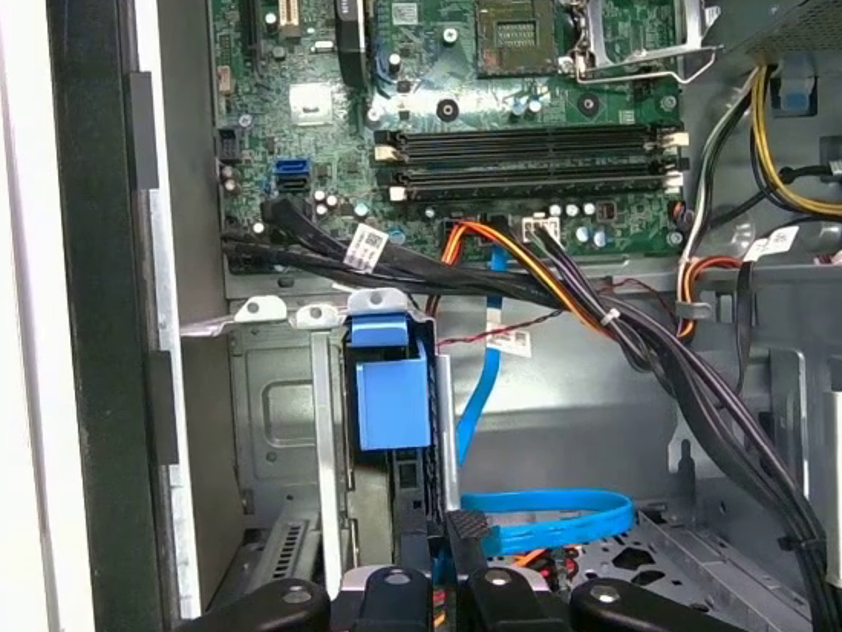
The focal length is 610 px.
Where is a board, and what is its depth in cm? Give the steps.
Location: (287, 106)
Opposite edges: (216, 94), (677, 94)
Size in pixels = 677 − 216 = 461 px
Physical size ≈ 24.4 cm
Depth = focal length × physical size ÷ size in pixels = 610 × 24.4 ÷ 461 = 32.3 cm
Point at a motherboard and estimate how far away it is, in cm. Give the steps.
Location: (398, 91)
Opposite edges: (216, 94), (678, 94)
Size in pixels = 678 − 216 = 462 px
Physical size ≈ 24.4 cm
Depth = focal length × physical size ÷ size in pixels = 610 × 24.4 ÷ 462 = 32.2 cm
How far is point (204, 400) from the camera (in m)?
0.271
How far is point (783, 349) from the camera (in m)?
0.254
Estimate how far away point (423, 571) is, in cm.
12.1
